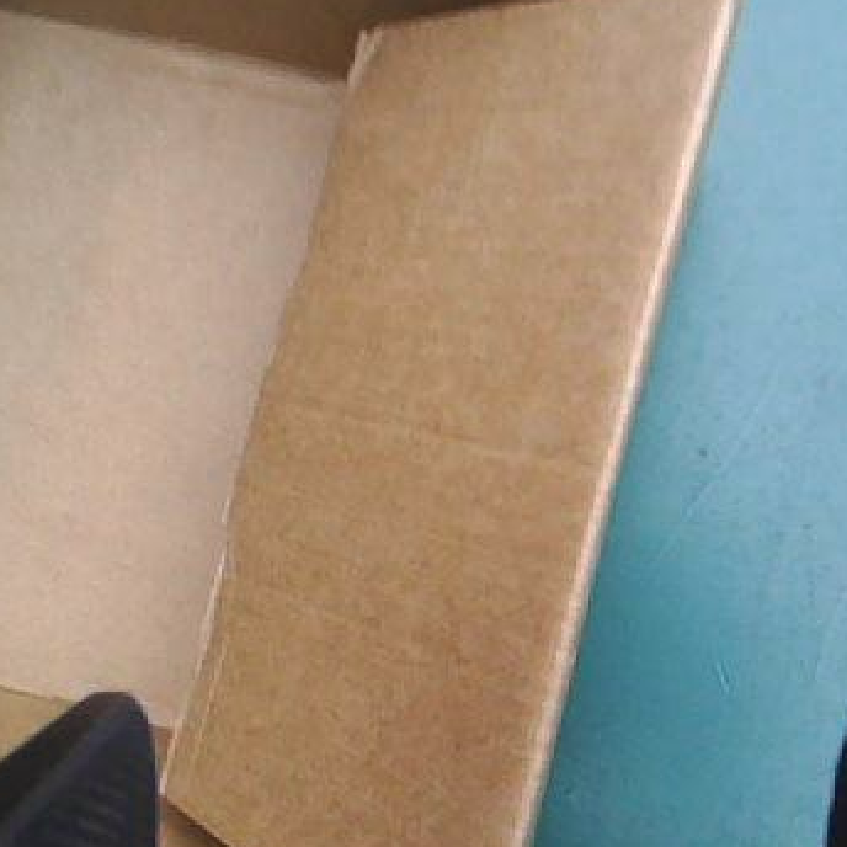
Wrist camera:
**How far ahead of your fingertips is the box at (222,274), counting only the way the gripper faces?**
22.0 centimetres.

**For alignment with the box at (222,274), how should the TCP move across and up or down in its own frame?**
Left by 7.1 centimetres, up by 0.6 centimetres.

